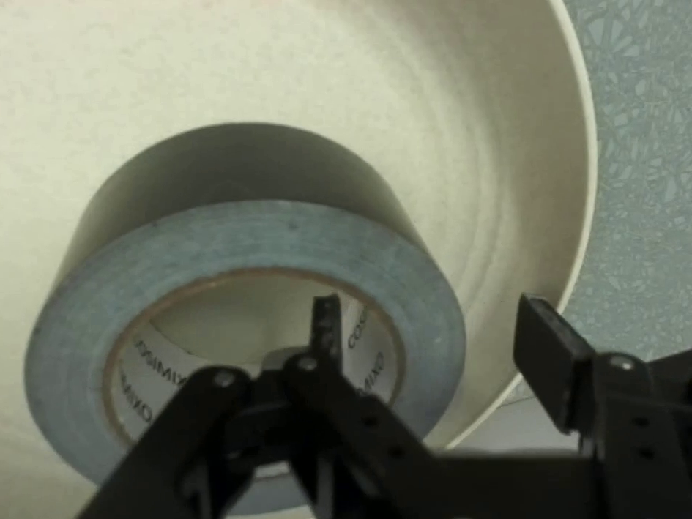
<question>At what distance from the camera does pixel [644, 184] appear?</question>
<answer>I'd estimate 213 millimetres.</answer>
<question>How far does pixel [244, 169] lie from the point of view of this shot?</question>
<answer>It's roughly 135 millimetres from the lens.</answer>
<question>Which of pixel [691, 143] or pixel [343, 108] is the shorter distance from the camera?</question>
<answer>Pixel [343, 108] sits closer.</answer>
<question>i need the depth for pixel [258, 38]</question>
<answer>That's 151 millimetres.</answer>
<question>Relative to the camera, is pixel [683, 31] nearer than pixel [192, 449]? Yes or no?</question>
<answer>No</answer>
